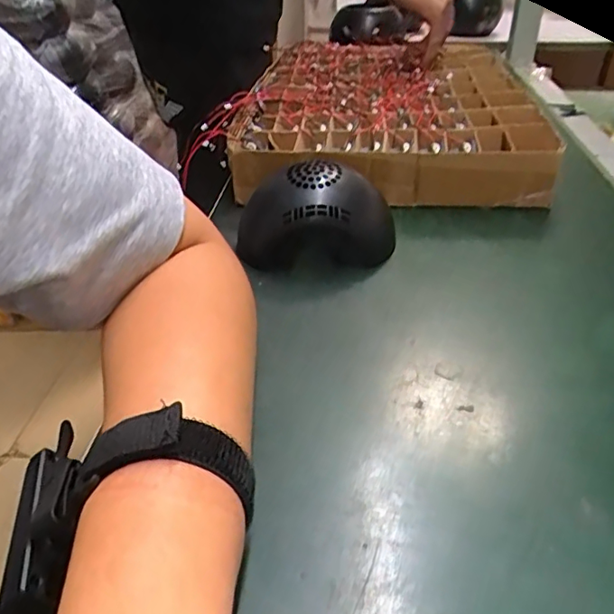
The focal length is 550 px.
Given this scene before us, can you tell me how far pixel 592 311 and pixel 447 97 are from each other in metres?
0.33

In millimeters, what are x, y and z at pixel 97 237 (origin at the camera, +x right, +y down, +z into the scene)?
(-100, -33, 263)

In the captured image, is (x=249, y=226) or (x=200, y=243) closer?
(x=200, y=243)

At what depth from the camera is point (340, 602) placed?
0.23 meters

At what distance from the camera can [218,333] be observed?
0.27 meters

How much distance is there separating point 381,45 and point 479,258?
48.5cm

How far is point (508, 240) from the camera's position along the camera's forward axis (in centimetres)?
47.7

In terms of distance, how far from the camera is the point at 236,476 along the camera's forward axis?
224 millimetres

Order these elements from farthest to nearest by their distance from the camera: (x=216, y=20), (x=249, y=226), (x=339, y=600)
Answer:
(x=216, y=20), (x=249, y=226), (x=339, y=600)

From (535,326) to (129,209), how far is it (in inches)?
11.45

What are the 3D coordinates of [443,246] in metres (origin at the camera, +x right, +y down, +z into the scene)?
(0.116, -0.051, 0.469)

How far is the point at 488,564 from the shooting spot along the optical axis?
24.3 centimetres

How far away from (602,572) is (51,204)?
289 millimetres

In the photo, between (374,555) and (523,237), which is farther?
(523,237)

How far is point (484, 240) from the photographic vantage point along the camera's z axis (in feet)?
1.58

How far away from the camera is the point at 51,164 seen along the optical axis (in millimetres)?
245

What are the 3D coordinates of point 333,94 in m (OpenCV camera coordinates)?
(0.032, -0.252, 0.654)

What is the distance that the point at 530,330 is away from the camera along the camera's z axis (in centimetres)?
39.5

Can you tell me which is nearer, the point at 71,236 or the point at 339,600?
the point at 339,600

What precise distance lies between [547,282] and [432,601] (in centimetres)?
28.7

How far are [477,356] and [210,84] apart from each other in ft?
1.86

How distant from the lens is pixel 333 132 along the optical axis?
55.7 centimetres

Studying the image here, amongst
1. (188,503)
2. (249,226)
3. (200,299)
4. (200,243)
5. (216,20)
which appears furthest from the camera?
(216,20)
